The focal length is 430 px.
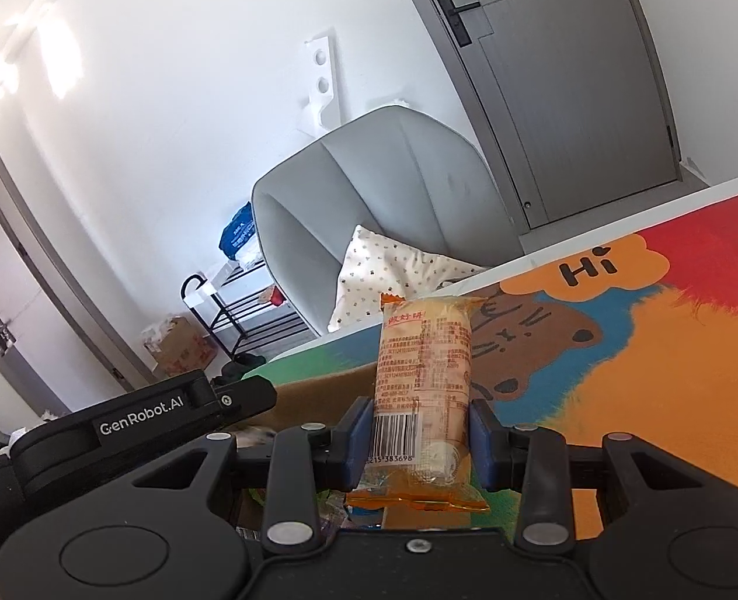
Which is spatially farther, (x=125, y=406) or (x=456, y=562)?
(x=125, y=406)

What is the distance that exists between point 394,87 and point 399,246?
1.10 metres

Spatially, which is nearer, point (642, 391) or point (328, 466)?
point (328, 466)

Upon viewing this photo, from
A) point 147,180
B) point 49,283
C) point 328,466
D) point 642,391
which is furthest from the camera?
point 49,283

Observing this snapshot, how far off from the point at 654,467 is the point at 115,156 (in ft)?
8.22

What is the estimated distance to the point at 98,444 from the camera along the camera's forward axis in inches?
4.74

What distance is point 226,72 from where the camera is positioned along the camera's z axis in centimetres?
167.4

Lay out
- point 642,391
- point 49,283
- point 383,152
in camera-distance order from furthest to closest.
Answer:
point 49,283 > point 383,152 > point 642,391

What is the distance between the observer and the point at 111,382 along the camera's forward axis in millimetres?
2598

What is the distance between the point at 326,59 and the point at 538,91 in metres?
0.86

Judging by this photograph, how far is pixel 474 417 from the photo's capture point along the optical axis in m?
0.12

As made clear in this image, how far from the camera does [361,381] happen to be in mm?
252

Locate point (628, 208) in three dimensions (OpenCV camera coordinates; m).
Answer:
(1.128, -0.410, 1.642)

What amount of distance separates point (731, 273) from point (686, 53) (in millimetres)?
1441

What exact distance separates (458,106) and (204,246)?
146.2 cm

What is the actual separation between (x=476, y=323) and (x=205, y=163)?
1907mm

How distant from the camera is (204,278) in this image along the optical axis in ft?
7.56

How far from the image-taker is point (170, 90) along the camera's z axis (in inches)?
68.64

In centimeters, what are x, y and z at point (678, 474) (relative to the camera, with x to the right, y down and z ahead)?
(5.9, 3.4, 6.4)

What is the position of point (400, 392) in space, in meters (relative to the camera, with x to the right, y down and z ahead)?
(0.010, 0.030, 0.139)

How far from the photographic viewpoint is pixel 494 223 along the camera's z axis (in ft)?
2.74

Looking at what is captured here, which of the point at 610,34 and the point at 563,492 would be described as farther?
the point at 610,34

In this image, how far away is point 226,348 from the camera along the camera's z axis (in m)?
2.33
